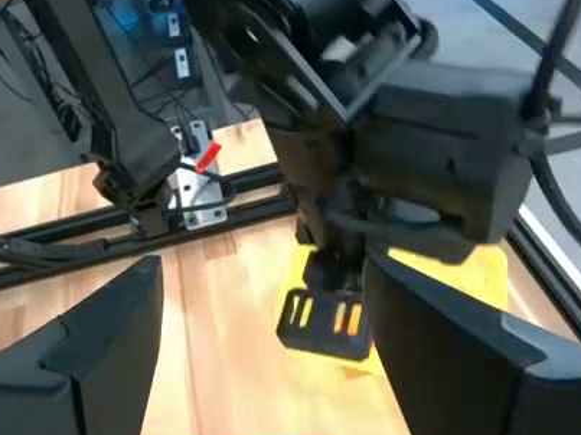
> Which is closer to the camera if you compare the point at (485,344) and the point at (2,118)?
point at (485,344)
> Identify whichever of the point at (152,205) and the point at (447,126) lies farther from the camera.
point at (152,205)
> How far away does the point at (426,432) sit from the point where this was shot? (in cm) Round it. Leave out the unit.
9
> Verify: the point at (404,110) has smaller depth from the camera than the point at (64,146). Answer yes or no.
yes
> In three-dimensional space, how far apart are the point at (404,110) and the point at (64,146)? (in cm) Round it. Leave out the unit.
163
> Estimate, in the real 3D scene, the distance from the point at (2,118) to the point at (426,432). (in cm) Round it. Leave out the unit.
252
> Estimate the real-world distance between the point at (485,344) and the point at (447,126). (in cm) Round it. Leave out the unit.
14
